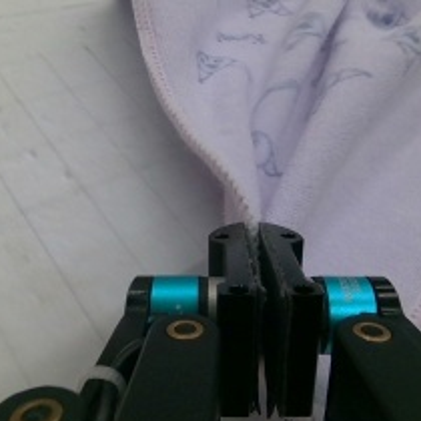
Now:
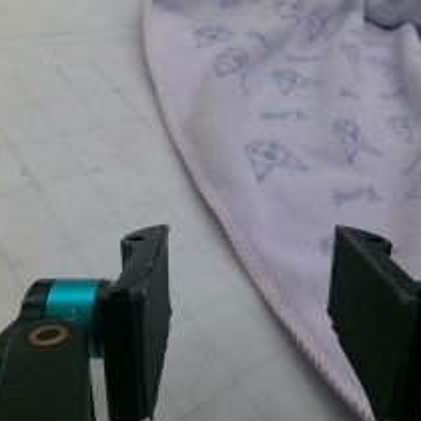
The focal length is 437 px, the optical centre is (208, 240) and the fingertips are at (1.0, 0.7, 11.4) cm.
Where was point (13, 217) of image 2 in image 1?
[65, 230]
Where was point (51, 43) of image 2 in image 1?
[75, 16]
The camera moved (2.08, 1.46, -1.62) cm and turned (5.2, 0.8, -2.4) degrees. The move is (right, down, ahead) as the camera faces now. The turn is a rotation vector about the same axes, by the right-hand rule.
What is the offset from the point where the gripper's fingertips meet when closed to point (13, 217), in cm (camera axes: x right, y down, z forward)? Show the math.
Same point in image 1: (65, 230)
Lens distortion: small
Without the rotation = (65, 230) rotated by (-5.2, -0.8, 2.4) degrees = (58, 264)
Shift in y = 264 - 217 = 47 px
Pixels from centre = 264 - 240 = 24 px
Depth = (focal length · move down - pixels from centre · move ahead) / shift = (437 · 1.46 - 24 · (-1.62)) / 47 = (638.02 - (-38.88)) / 47 = 676.9 / 47 = 14.4 cm
Right of the camera = (x - centre x) · depth / focal length = (13 - 208) · 14.4 / 437 = -6.4 cm
Down from the camera = (y - centre y) · depth / focal length = (217 - 240) · 14.4 / 437 = -0.8 cm
From the fingertips = (right, down, depth) - fingertips = (-6.4, -0.8, 14.4) - (1.0, 0.7, 11.4) = (-7.4, -1.5, 3.0) cm
Between the fingers? no
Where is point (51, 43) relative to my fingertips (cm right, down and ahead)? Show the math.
Same point in image 1: (75, 16)
Lens distortion: small
Without the rotation = (75, 16) rotated by (-5.2, -0.8, 2.4) degrees = (82, 58)
Shift in x = 82 - 51 = 31 px
Pixels from centre = 82 - 208 = -126 px
Depth = (focal length · move right - pixels from centre · move ahead) / shift = (437 · 2.08 - (-126) · (-1.62)) / 31 = (908.96 - 204.12) / 31 = 704.84 / 31 = 22.7 cm
Right of the camera ≈ -8.3 cm
Down from the camera ≈ -10.4 cm
From the fingertips = (right, down, depth) - fingertips = (-8.3, -10.4, 22.7) - (1.0, 0.7, 11.4) = (-9.3, -11.1, 11.3) cm
Between the fingers? no
